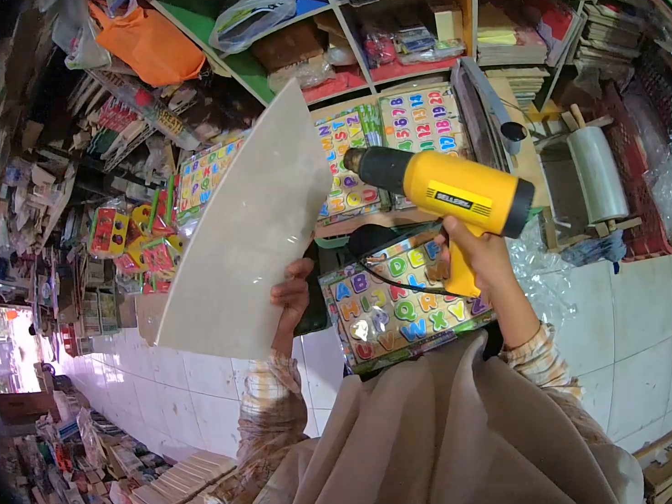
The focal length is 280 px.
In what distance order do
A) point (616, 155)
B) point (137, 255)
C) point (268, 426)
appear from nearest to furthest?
1. point (268, 426)
2. point (616, 155)
3. point (137, 255)

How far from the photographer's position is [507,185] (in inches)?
9.71

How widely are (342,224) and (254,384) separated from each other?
42.5cm

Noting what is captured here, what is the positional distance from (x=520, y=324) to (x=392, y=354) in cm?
25.4

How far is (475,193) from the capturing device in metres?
0.26

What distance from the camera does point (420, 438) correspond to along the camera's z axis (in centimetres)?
22.5

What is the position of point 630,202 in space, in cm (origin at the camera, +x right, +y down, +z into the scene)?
(94.0, -16.9, 50.7)

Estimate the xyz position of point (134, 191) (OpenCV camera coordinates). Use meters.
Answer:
(-1.072, -0.313, 1.170)

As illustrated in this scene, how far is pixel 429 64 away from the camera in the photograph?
60.6 centimetres

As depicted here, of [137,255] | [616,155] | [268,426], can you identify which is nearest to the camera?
[268,426]

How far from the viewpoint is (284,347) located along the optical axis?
15.38 inches

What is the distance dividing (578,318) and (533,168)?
0.59 m

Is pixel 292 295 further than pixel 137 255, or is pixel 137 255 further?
pixel 137 255

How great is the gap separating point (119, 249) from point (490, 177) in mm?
1415

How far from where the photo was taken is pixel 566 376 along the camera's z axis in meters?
0.26

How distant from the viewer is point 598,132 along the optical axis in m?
0.47

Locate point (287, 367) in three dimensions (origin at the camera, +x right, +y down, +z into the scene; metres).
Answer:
(-0.073, 0.164, 0.376)

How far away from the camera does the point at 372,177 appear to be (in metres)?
0.34

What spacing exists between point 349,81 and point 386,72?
0.11 meters

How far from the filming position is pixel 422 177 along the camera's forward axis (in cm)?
28.9

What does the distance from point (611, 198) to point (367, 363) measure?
0.77m
